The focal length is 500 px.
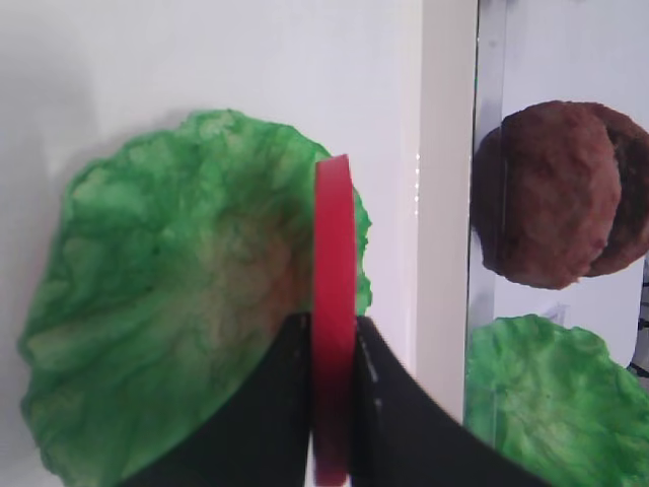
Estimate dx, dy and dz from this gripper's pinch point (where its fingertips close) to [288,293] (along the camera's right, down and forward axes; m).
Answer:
(-0.013, -0.003, 0.046)

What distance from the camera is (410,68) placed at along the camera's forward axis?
230 millimetres

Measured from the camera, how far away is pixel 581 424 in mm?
258

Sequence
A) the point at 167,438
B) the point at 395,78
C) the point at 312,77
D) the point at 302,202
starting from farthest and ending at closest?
the point at 395,78 > the point at 312,77 > the point at 302,202 > the point at 167,438

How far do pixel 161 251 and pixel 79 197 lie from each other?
0.086 feet

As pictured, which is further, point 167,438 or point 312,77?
point 312,77

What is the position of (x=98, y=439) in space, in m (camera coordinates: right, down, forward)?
(-0.059, 0.057, 0.132)

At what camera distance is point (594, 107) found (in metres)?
0.23

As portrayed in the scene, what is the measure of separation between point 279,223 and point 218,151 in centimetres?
3.2

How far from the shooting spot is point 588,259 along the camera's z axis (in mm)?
203

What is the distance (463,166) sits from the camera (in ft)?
0.77

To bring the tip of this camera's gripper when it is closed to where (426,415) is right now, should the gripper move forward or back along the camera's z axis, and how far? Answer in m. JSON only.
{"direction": "back", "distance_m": 0.046}

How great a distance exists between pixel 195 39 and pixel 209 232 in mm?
62

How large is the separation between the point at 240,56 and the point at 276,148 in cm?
3.7

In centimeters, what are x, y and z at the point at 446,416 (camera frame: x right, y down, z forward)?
(1.8, 3.0, 7.6)

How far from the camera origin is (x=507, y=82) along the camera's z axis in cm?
29.2

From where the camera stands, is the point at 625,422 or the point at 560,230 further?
the point at 625,422

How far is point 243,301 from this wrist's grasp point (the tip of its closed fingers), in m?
0.04

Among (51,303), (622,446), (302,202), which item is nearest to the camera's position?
(51,303)

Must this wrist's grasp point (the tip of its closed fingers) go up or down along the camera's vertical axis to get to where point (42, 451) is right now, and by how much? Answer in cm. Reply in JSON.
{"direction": "down", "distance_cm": 2.9}

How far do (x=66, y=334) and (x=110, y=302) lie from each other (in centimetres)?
1.2

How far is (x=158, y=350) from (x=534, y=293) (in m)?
0.28

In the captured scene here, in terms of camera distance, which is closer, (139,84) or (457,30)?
(139,84)

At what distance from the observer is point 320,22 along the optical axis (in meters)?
0.19

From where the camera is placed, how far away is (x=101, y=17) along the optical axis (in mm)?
138

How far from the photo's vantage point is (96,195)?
0.12 m

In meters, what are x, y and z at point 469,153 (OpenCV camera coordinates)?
(0.067, -0.031, 0.231)
